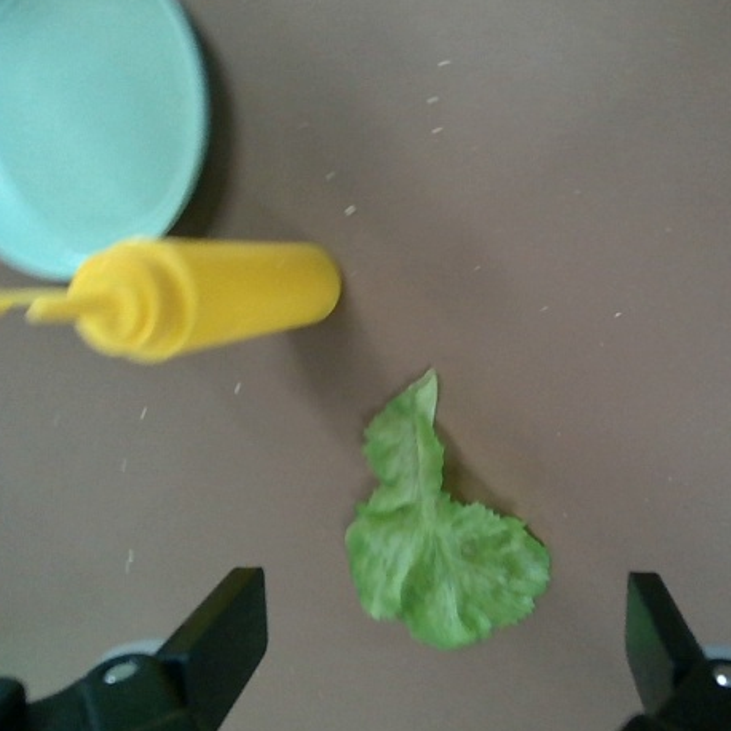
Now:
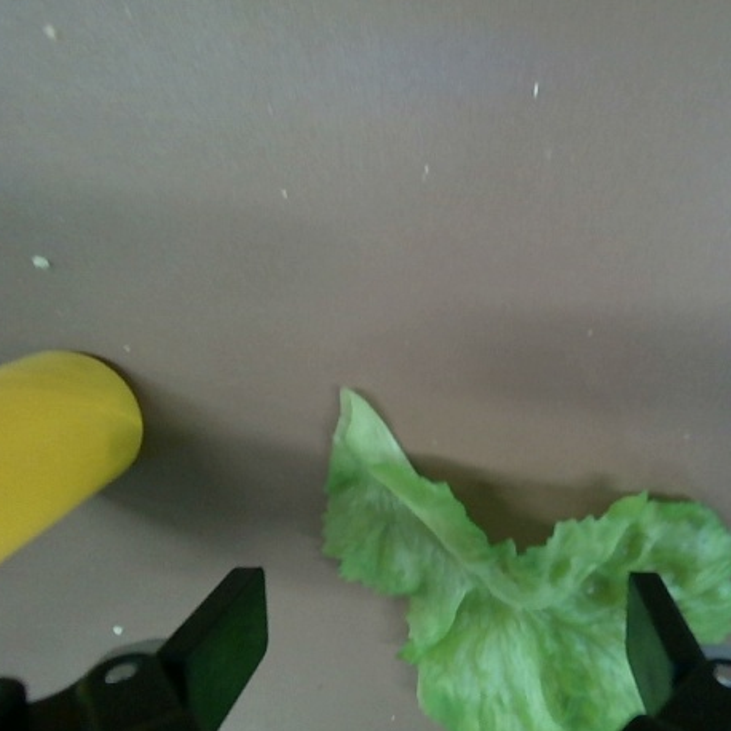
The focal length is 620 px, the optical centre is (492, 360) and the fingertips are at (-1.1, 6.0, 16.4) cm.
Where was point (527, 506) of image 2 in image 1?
[469, 485]
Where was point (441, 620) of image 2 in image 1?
[388, 505]
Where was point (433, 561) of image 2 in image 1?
[407, 474]
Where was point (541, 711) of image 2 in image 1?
[398, 584]
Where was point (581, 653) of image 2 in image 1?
[437, 573]
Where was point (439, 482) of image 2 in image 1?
[442, 444]
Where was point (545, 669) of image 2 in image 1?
[414, 567]
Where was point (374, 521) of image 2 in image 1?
[396, 435]
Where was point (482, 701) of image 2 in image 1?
[377, 556]
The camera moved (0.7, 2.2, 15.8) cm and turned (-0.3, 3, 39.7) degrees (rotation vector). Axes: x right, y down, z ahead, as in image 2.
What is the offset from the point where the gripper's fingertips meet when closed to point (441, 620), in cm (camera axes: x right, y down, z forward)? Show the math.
Match in image 1: (388, 505)
Lens distortion: small
Without the rotation = (388, 505) rotated by (0.3, -3, -39.7) degrees = (474, 547)
Shift in y = 547 - 620 = -73 px
Pixels from centre = 547 - 360 = 187 px
Depth = (focal length · move down - pixels from centre · move ahead) / shift = (620 · 2.2 - 187 · 15.8) / (-73) = (1364 - 2954.6) / (-73) = -1590.6 / (-73) = 21.8 cm
Right of the camera = (x - centre x) · depth / focal length = (441 - 492) · 21.8 / 620 = -1.8 cm
Down from the camera = (y - centre y) · depth / focal length = (620 - 360) · 21.8 / 620 = 9.1 cm
Offset = (right, down, depth) - fingertips = (-1.8, 9.1, 21.8) - (-1.1, 6.0, 16.4) = (-0.7, 3.1, 5.4) cm
Between the fingers? no
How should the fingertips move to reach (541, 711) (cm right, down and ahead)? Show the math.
Match in image 1: (398, 584)
Lens distortion: small
Without the rotation = (398, 584) rotated by (0.3, -3, -39.7) degrees = (532, 600)
Shift in y = 600 - 711 = -111 px
Pixels from centre = 600 - 360 = 240 px
Depth = (focal length · move down - pixels from centre · move ahead) / shift = (620 · 2.2 - 240 · 15.8) / (-111) = (1364 - 3792) / (-111) = -2428 / (-111) = 21.9 cm
Right of the camera = (x - centre x) · depth / focal length = (541 - 492) · 21.9 / 620 = 1.7 cm
Down from the camera = (y - centre y) · depth / focal length = (711 - 360) · 21.9 / 620 = 12.4 cm
Offset = (right, down, depth) - fingertips = (1.7, 12.4, 21.9) - (-1.1, 6.0, 16.4) = (2.8, 6.4, 5.5) cm
Between the fingers? no
